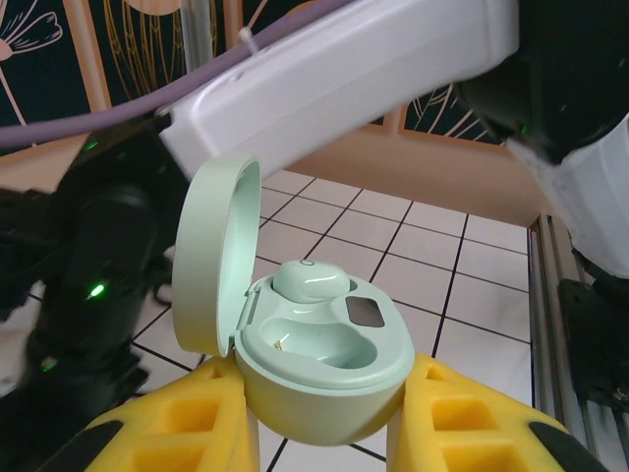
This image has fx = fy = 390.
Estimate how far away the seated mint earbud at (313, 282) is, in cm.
10.6
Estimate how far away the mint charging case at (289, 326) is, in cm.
7.2
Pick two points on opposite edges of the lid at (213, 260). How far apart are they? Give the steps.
Physical size ~ 3.8 cm
Edges: (202, 352), (227, 156)
Apparent size = sqrt((227 - 202)**2 + (352 - 156)**2) = 198 px
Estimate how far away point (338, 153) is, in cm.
81.6
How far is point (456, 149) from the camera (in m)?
0.72
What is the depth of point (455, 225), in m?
0.66
